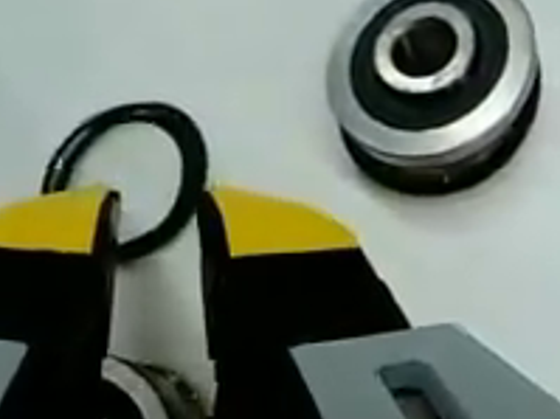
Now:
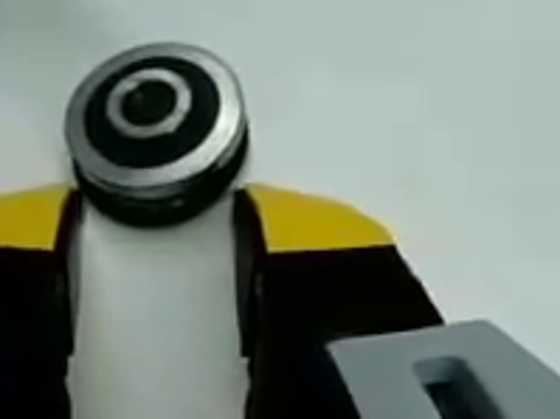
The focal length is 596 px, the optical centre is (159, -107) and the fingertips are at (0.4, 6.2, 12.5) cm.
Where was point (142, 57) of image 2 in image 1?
out of view
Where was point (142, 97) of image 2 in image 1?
[411, 43]
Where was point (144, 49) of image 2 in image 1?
out of view
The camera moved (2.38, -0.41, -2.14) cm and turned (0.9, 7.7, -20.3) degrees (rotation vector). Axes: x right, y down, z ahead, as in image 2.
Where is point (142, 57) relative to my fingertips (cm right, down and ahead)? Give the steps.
In image 1: out of view, so can't triangulate
Depth by eye ≈ 14.3 cm
Right of the camera = (x - centre x) · depth / focal length = (142 - 159) · 14.3 / 596 = -0.4 cm
Down from the camera = (y - centre y) · depth / focal length = (57 - (-107)) · 14.3 / 596 = 3.9 cm
Offset = (right, down, depth) - fingertips = (-0.4, 3.9, 14.3) - (0.4, 6.2, 12.5) = (-0.8, -2.3, 1.8) cm
Is that point where the fingertips would close? no
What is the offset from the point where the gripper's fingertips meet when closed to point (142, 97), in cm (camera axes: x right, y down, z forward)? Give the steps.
In image 1: (411, 43)
Lens distortion: too large to triangulate
Depth by eye ≈ 13.2 cm
Right of the camera ≈ -0.4 cm
Down from the camera ≈ 4.7 cm
Offset = (right, down, depth) - fingertips = (-0.4, 4.7, 13.2) - (0.4, 6.2, 12.5) = (-0.8, -1.5, 0.7) cm
Is that point where the fingertips would close? maybe
